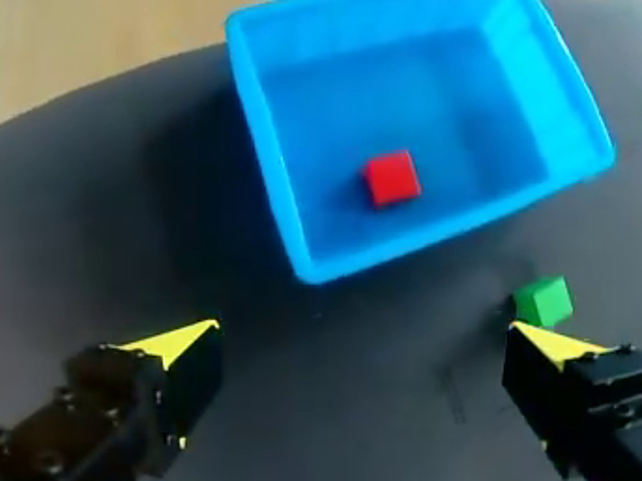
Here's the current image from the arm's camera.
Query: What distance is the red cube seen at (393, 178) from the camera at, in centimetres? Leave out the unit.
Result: 25
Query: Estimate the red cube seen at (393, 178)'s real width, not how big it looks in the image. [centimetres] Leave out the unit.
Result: 3
